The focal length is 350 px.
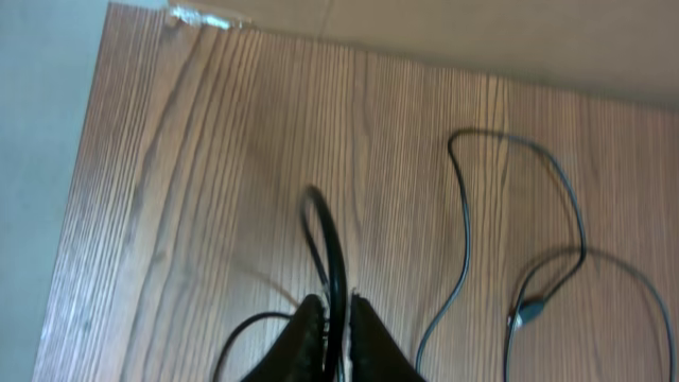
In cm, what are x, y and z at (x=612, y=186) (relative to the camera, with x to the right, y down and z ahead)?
(32.8, -0.7, 41.2)

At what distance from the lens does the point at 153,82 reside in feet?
1.070

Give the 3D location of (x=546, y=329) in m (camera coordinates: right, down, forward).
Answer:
(0.224, 0.150, 0.372)

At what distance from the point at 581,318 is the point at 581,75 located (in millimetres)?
271

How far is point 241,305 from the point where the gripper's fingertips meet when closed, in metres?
0.248

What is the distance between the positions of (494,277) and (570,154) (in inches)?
6.99

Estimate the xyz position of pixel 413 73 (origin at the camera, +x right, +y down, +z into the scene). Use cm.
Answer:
(7.9, -12.9, 37.7)

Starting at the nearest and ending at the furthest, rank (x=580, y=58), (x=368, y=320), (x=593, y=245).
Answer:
(x=368, y=320) → (x=580, y=58) → (x=593, y=245)

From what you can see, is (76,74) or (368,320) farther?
(76,74)

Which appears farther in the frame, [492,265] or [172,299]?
[492,265]

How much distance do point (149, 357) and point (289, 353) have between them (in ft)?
0.994

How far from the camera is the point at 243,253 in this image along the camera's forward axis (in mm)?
322

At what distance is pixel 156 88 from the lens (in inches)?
12.84

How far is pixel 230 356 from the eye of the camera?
1.010ft

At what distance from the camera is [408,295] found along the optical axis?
347 millimetres

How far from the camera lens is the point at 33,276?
28.9cm

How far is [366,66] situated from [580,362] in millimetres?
399

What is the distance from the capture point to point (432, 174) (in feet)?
1.209

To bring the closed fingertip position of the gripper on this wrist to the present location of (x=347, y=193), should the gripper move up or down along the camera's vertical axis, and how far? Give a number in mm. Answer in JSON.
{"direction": "up", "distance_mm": 32}

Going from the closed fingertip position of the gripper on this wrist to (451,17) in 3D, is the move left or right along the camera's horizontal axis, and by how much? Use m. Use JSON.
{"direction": "right", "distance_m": 0.098}

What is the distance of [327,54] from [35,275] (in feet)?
1.092

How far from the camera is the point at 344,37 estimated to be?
0.345 metres

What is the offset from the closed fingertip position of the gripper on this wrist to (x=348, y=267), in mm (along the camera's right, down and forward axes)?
(8, 41, 243)

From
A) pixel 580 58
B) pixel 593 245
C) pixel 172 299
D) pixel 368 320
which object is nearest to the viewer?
pixel 368 320

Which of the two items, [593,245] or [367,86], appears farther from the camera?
[593,245]

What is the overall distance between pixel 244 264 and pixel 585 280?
1.231ft

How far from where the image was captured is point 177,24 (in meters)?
0.336
